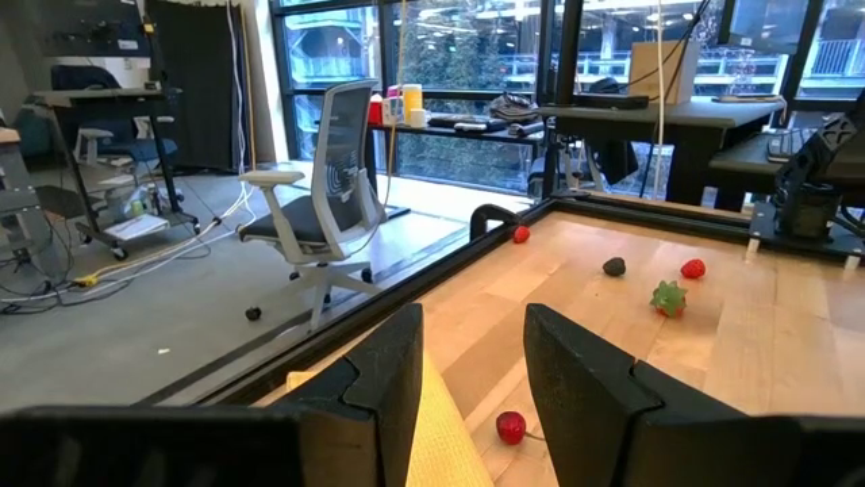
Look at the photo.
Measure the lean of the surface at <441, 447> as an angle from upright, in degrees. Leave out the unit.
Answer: 89
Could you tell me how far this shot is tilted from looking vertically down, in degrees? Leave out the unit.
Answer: 67
